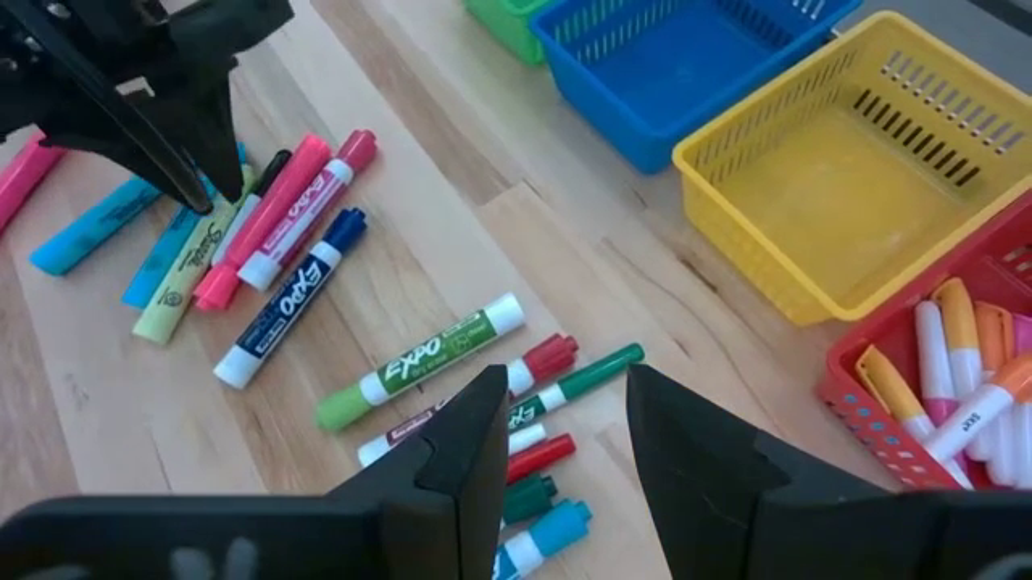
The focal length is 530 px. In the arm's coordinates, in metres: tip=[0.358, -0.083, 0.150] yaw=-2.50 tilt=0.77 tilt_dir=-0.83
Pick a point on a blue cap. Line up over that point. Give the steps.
Blue cap: pixel (560, 529)
Spot straight below the gripper: (570, 460)
Error right in the image ≈ -0.006 m
Error up in the image ≈ -0.031 m
Image right, in the arm's axes = (cos(yaw), sin(yaw)) = (cos(-2.50), sin(-2.50)) = (-0.801, -0.598)
Image up, in the arm's axes = (-sin(yaw), cos(yaw)) = (0.598, -0.801)
Move = error right * image right + error up * image up = -0.006 * (-0.801, -0.598) + (-0.031) * (0.598, -0.801) = (-0.014, 0.028) m
New position = tip + move = (0.358, -0.083) + (-0.014, 0.028) = (0.344, -0.055) m
Length of the move = sqrt((-0.014)^2 + 0.028^2) = 0.031 m
Lined up to begin with (within 0.02 m)? 0.031 >= 0.02, so no
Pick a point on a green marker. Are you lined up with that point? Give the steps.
Green marker: pixel (495, 319)
Spot straight below the gripper: (570, 460)
Error right in the image ≈ -0.037 m
Error up in the image ≈ 0.070 m
Image right, in the arm's axes = (cos(yaw), sin(yaw)) = (cos(-2.50), sin(-2.50)) = (-0.801, -0.598)
Image up, in the arm's axes = (-sin(yaw), cos(yaw)) = (0.598, -0.801)
Move = error right * image right + error up * image up = -0.037 * (-0.801, -0.598) + 0.070 * (0.598, -0.801) = (0.071, -0.034) m
New position = tip + move = (0.358, -0.083) + (0.071, -0.034) = (0.429, -0.117) m
Length of the move = sqrt(0.071^2 + (-0.034)^2) = 0.079 m
Lined up (within 0.02 m)? 0.079 >= 0.02, so no
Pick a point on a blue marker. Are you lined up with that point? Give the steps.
Blue marker: pixel (278, 316)
Spot straight below the gripper: (570, 460)
Error right in the image ≈ -0.159 m
Error up in the image ≈ 0.075 m
Image right, in the arm's axes = (cos(yaw), sin(yaw)) = (cos(-2.50), sin(-2.50)) = (-0.801, -0.598)
Image up, in the arm's axes = (-sin(yaw), cos(yaw)) = (0.598, -0.801)
Move = error right * image right + error up * image up = -0.159 * (-0.801, -0.598) + 0.075 * (0.598, -0.801) = (0.172, 0.035) m
New position = tip + move = (0.358, -0.083) + (0.172, 0.035) = (0.530, -0.048) m
Length of the move = sqrt(0.172^2 + 0.035^2) = 0.176 m
Lined up (within 0.02 m)? 0.176 >= 0.02, so no
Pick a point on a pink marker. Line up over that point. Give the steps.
Pink marker: pixel (357, 153)
Spot straight below the gripper: (570, 460)
Error right in the image ≈ -0.127 m
Error up in the image ≈ 0.184 m
Image right, in the arm's axes = (cos(yaw), sin(yaw)) = (cos(-2.50), sin(-2.50)) = (-0.801, -0.598)
Image up, in the arm's axes = (-sin(yaw), cos(yaw)) = (0.598, -0.801)
Move = error right * image right + error up * image up = -0.127 * (-0.801, -0.598) + 0.184 * (0.598, -0.801) = (0.212, -0.071) m
New position = tip + move = (0.358, -0.083) + (0.212, -0.071) = (0.570, -0.154) m
Length of the move = sqrt(0.212^2 + (-0.071)^2) = 0.224 m
Lined up to begin with (within 0.02 m)? 0.224 >= 0.02, so no
